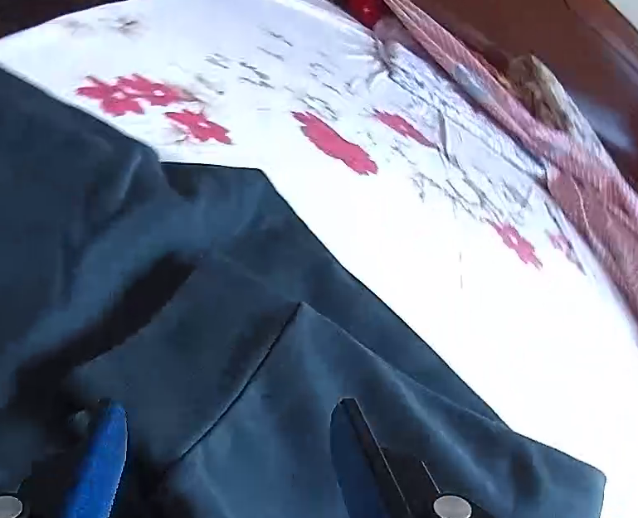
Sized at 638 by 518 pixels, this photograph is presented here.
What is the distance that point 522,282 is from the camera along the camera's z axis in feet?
1.782

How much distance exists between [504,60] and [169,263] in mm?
1924

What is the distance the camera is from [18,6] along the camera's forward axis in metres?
0.957

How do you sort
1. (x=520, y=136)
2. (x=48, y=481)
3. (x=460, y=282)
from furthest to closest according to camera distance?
(x=520, y=136) → (x=460, y=282) → (x=48, y=481)

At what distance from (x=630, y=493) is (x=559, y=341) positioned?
179mm

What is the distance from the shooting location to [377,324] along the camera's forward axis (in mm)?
296

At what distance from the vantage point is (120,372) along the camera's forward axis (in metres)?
0.179

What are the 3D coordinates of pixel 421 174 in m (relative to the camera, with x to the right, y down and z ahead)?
(0.119, -0.097, 0.580)

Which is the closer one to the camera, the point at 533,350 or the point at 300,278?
the point at 300,278

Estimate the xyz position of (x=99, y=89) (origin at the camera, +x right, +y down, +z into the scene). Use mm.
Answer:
(-153, -124, 330)

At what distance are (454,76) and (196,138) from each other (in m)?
1.054

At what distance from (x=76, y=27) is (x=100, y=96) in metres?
0.120

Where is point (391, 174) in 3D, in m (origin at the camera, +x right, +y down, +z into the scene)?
(0.075, -0.086, 0.520)

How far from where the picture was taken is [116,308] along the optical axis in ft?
0.696

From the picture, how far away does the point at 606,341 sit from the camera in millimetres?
606

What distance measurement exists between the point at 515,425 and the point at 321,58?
57.2 centimetres

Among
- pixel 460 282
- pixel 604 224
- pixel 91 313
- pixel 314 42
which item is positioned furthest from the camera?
pixel 604 224

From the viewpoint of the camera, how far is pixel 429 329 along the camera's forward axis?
0.356 m

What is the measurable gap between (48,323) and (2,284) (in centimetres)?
2.7

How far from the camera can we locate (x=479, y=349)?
0.383 meters

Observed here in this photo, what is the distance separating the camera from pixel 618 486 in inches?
15.22

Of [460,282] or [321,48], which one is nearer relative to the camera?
[460,282]

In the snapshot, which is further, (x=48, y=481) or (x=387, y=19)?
(x=387, y=19)
